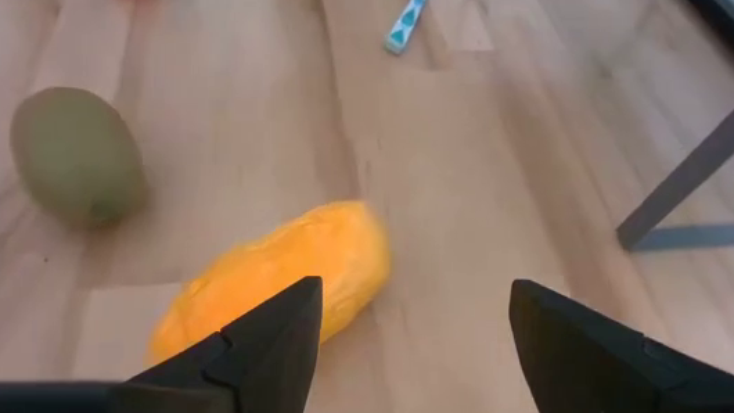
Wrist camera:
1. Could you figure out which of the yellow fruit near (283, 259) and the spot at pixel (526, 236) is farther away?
the spot at pixel (526, 236)
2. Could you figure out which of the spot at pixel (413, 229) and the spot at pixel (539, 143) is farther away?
the spot at pixel (539, 143)
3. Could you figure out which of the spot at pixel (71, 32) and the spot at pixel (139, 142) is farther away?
the spot at pixel (71, 32)
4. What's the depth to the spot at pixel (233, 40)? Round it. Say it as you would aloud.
thirty-three centimetres
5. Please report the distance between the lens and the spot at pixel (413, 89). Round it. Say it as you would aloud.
thirty-two centimetres
